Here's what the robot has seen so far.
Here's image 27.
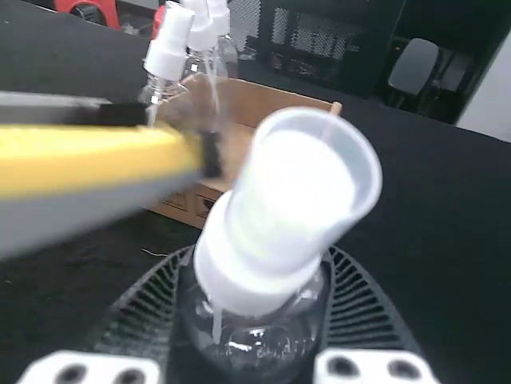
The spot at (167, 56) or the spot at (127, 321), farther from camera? Probably the spot at (167, 56).
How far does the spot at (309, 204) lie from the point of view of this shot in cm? The camera is 7.3 cm from the spot at (309, 204).
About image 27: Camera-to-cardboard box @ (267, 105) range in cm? Estimated at 35.8 cm.
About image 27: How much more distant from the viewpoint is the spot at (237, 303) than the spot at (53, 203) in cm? Estimated 2.8 cm.
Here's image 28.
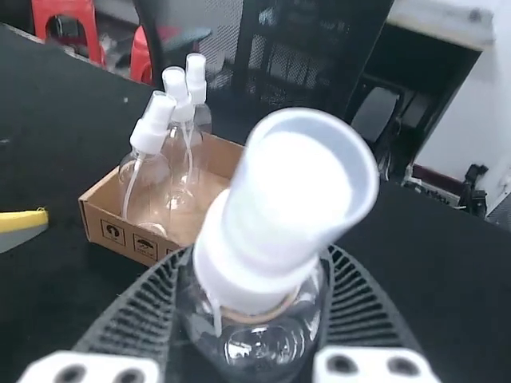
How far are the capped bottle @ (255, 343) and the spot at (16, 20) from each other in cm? Best guess: 172.5 cm.
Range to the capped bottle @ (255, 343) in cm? 9.9 cm from the camera.
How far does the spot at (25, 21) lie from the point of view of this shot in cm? It's 140.2 cm away.
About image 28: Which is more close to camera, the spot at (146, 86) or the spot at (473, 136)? I'd say the spot at (146, 86).
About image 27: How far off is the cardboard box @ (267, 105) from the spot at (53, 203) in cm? Somewhere around 30.9 cm.
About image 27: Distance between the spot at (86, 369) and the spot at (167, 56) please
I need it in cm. It's about 18.3 cm.
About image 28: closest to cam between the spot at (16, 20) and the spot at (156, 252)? The nearer one is the spot at (156, 252).
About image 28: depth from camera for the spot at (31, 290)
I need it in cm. About 28.1 cm from the camera.
